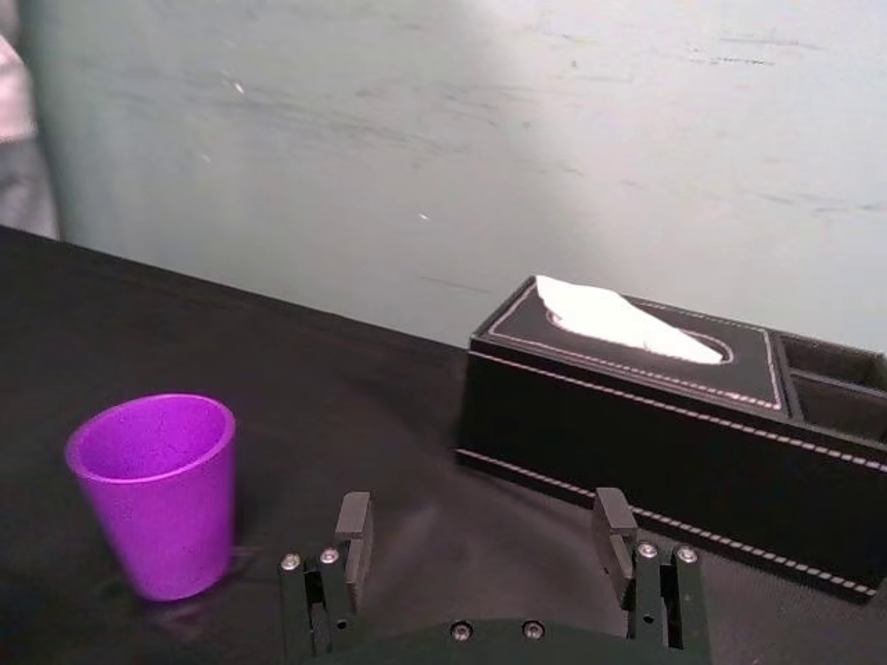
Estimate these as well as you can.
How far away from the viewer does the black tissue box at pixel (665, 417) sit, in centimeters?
28.8 centimeters
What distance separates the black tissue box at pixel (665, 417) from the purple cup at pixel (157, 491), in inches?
9.6 inches
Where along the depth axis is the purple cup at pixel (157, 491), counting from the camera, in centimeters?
21.5 centimeters
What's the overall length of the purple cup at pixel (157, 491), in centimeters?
9.7 centimeters
